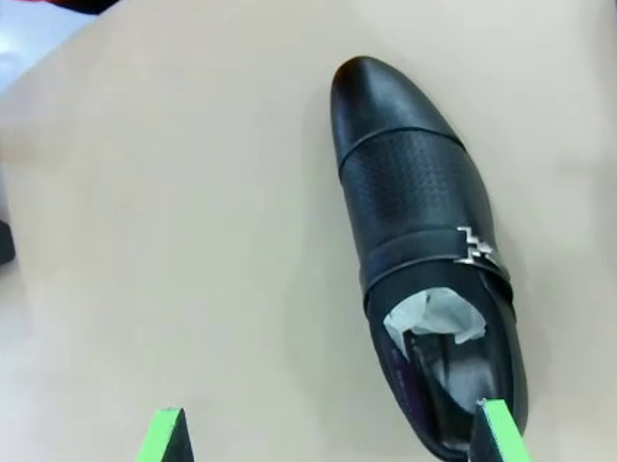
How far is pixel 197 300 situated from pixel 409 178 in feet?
0.672

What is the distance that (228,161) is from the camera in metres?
0.412

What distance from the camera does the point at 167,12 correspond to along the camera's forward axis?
441 mm

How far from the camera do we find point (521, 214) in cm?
33.7

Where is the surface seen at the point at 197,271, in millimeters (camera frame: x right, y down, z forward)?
(-89, 32, 419)

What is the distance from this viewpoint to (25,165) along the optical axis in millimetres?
496

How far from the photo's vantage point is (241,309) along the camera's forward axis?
0.404 m

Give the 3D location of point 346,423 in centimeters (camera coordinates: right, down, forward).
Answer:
(2.8, 14.2, 37.3)

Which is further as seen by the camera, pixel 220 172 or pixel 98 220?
pixel 98 220

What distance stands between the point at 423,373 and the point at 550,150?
0.174m

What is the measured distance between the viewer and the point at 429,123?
1.065 feet

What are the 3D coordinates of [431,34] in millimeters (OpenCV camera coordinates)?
(88, -144, 361)

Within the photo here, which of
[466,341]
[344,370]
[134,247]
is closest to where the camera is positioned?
[466,341]

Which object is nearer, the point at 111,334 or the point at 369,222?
the point at 369,222

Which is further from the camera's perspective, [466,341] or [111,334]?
[111,334]

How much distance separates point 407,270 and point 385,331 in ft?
0.119

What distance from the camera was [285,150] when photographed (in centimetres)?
39.6

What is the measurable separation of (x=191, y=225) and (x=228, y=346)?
0.101m

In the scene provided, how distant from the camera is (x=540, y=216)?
1.090 feet

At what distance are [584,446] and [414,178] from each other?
22.2 centimetres

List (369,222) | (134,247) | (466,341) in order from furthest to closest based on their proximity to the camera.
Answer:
1. (134,247)
2. (369,222)
3. (466,341)

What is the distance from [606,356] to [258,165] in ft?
0.946

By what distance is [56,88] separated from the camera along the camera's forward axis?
48.6cm
